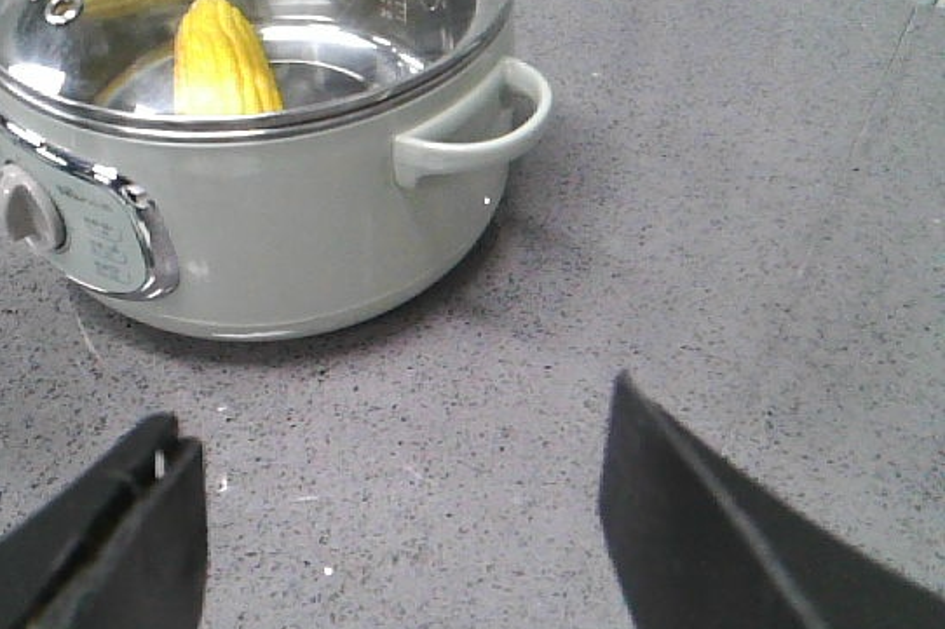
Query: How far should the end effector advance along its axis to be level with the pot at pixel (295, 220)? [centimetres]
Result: 21.3 centimetres.
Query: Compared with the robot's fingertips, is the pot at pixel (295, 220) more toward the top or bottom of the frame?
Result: Top.
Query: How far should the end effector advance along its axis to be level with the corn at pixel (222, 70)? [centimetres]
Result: 30.8 centimetres.
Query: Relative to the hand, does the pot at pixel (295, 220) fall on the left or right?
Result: Left.
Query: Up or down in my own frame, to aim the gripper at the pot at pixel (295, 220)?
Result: Down.
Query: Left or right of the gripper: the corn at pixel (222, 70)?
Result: Left.
